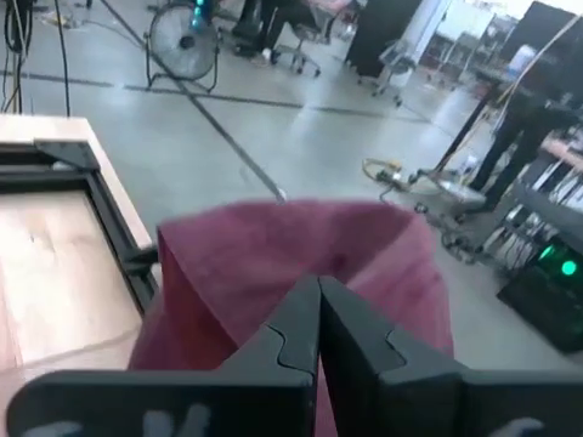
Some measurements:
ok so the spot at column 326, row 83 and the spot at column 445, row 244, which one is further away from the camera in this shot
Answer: the spot at column 326, row 83
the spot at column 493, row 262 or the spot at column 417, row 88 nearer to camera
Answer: the spot at column 493, row 262
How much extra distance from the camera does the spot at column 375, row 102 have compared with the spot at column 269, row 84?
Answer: around 0.84m
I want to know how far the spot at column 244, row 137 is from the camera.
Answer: around 2.89m
